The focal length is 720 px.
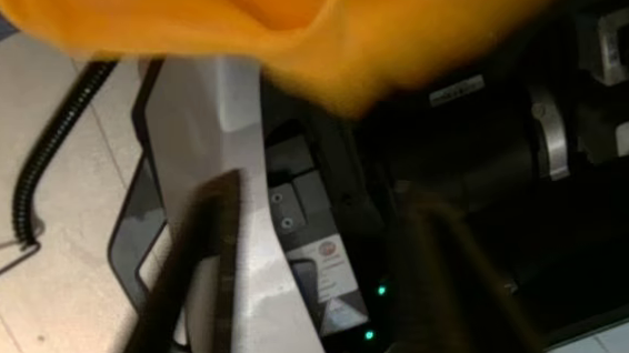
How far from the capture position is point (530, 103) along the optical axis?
0.614 meters

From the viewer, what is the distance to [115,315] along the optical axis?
87.0cm

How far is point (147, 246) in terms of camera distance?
586mm

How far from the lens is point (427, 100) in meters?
0.608

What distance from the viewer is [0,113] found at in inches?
29.08

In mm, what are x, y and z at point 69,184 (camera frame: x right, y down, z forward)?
(-271, 10, 783)

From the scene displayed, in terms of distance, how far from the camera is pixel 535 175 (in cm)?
62.3

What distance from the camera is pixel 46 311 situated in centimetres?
84.3

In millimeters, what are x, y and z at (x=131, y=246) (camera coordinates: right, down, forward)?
(-150, 59, 583)

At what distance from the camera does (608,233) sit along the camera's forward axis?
34.0cm

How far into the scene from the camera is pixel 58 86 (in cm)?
73.9
